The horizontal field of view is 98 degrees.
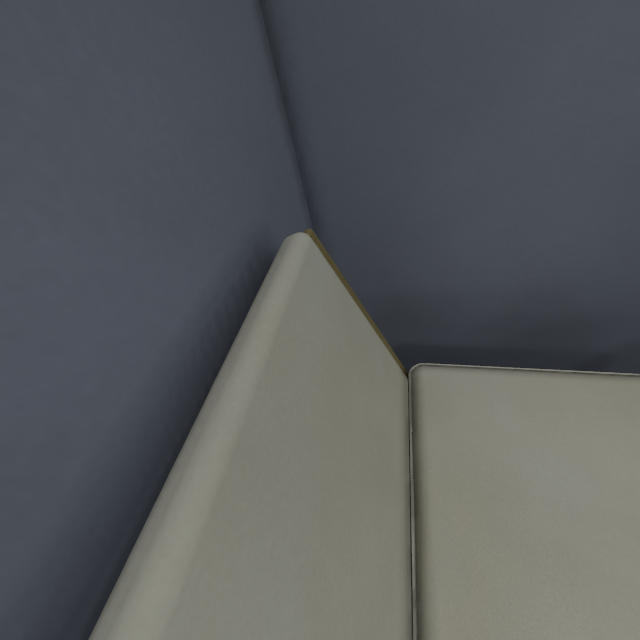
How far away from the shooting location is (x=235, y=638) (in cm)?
15.6

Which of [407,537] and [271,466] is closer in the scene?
[271,466]

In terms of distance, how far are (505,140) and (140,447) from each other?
561 mm

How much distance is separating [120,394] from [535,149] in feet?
1.87

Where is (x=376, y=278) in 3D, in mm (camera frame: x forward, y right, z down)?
(630, 128, -94)

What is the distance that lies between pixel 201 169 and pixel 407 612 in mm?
531

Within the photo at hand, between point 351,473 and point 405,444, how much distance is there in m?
0.19

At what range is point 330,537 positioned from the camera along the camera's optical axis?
24.3 cm

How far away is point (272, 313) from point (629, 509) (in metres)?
0.50

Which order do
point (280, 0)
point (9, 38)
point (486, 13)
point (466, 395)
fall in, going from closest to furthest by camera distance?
point (9, 38) → point (486, 13) → point (280, 0) → point (466, 395)

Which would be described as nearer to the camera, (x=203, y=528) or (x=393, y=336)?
(x=203, y=528)

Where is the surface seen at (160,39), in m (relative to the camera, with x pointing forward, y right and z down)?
(0.208, -0.120, -0.211)

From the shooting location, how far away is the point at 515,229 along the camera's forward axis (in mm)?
486

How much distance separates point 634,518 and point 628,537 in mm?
26

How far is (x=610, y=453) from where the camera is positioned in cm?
38.8

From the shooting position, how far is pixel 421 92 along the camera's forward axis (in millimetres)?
376

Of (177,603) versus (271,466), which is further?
(271,466)

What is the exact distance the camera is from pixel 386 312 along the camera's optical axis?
70.5 centimetres

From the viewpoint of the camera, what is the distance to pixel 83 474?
0.540ft

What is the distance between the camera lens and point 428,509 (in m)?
0.39

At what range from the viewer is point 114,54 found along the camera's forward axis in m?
0.18

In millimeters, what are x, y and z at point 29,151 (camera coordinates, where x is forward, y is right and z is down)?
(138, -144, -83)

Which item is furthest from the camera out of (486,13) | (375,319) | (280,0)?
(375,319)
